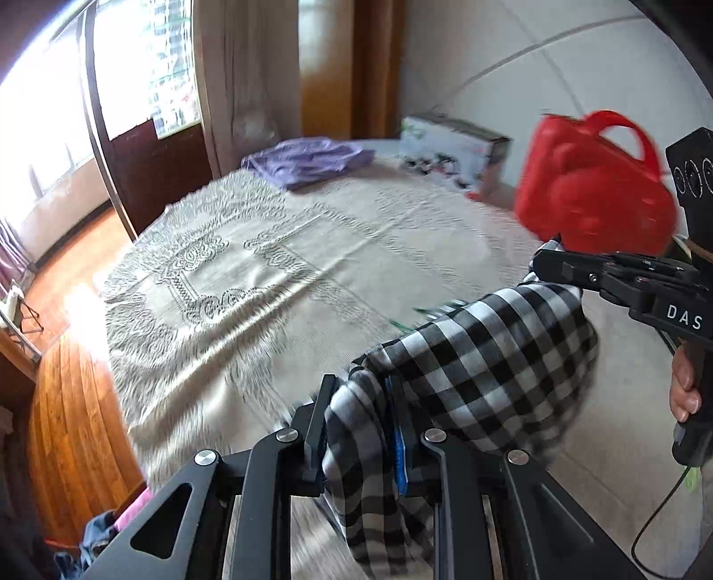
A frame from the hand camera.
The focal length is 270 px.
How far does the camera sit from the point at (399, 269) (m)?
0.384 m.
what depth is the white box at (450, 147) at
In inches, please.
19.0 in.
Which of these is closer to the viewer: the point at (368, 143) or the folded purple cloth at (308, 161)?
The folded purple cloth at (308, 161).
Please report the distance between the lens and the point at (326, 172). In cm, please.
56.9 cm.
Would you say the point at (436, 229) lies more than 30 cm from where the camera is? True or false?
True.
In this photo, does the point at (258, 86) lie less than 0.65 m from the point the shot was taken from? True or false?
False.
